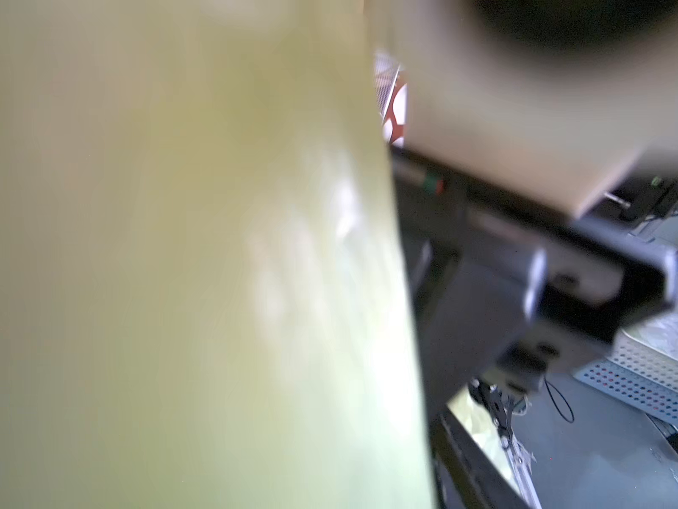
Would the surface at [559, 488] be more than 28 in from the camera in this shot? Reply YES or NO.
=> NO
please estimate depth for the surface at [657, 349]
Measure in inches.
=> 21.7
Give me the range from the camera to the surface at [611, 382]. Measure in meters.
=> 0.611
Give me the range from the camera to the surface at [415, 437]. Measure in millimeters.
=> 62
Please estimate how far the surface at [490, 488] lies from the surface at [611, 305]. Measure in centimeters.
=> 5.5
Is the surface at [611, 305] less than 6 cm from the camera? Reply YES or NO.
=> NO
